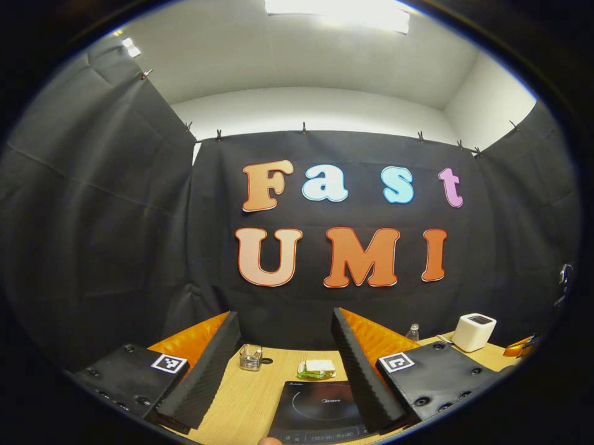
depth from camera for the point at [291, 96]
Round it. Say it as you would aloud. Seventy-six inches
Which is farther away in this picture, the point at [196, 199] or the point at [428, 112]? The point at [428, 112]
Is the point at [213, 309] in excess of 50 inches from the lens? No
